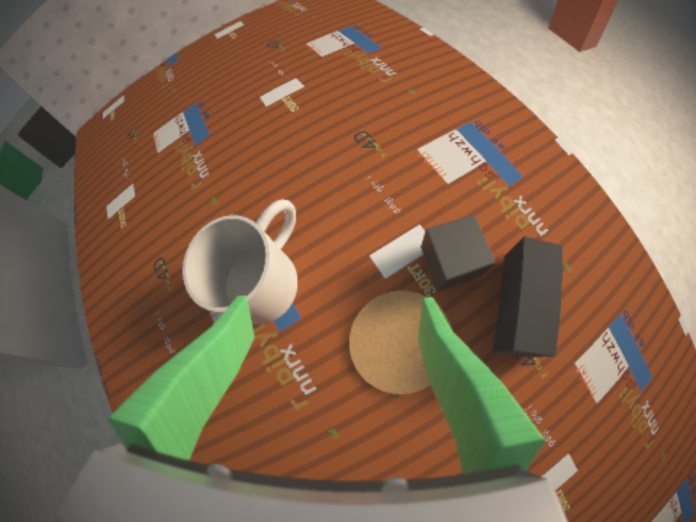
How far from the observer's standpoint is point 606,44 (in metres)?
1.210

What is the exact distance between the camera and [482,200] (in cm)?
30.1

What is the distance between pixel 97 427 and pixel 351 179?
1.410 metres

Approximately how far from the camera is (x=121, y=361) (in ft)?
0.966

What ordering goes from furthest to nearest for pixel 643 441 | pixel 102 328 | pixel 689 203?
pixel 689 203, pixel 102 328, pixel 643 441

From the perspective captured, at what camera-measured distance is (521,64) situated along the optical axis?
1.169 m

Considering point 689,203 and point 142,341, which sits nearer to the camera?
point 142,341

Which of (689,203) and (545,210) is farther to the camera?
(689,203)

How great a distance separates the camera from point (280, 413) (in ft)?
0.859

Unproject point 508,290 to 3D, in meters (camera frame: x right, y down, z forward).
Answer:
(0.140, 0.026, 0.250)

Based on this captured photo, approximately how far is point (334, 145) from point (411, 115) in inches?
3.98

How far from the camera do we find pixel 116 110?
44.7 centimetres

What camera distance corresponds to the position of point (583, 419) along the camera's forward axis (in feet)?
0.722

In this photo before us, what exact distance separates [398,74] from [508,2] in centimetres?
202.1

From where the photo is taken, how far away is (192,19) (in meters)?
0.435

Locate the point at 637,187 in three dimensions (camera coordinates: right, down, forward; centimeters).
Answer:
(123.5, -31.4, 91.4)

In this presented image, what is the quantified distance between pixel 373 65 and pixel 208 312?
38.0 centimetres
